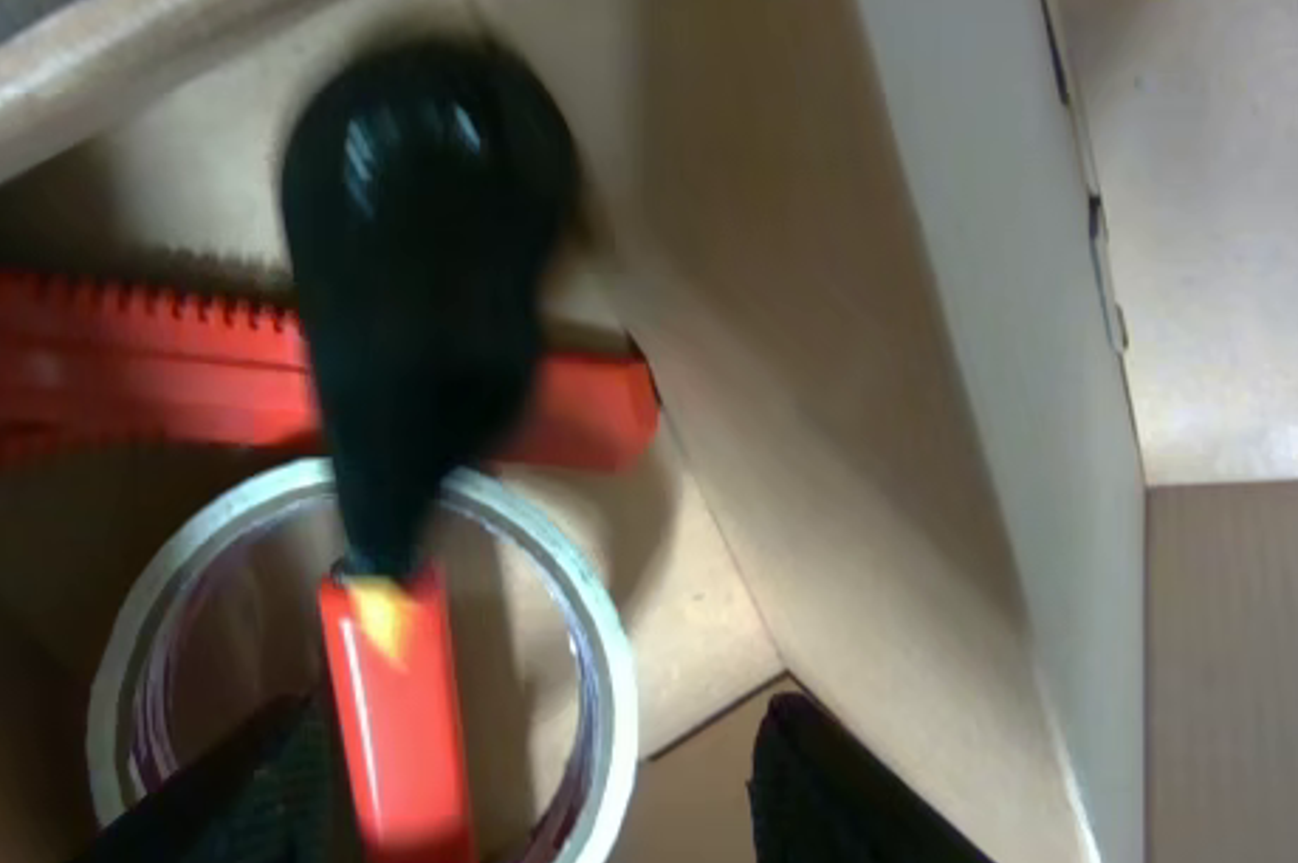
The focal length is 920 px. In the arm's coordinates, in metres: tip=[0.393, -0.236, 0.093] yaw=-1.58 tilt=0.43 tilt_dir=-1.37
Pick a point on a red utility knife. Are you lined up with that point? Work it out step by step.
Red utility knife: pixel (71, 376)
Where the gripper would land: (371, 502)
Error right in the picture ≈ -0.041 m
Error up in the picture ≈ 0.019 m
Picture right, in the arm's axes = (cos(yaw), sin(yaw)) = (cos(-1.58), sin(-1.58)) = (-0.009, -1.000)
Picture up, in the arm's axes = (-sin(yaw), cos(yaw)) = (1.000, -0.009)
Move = error right × picture right + error up × picture up = -0.041 × (-0.009, -1.000) + 0.019 × (1.000, -0.009) = (0.019, 0.041) m
Goal = tip + move = (0.393, -0.236) + (0.019, 0.041) = (0.412, -0.195) m
Distance to move = √(0.019² + 0.041²) = 0.045 m
Lined up (within 0.02 m)? 0.045 ≥ 0.02, so no
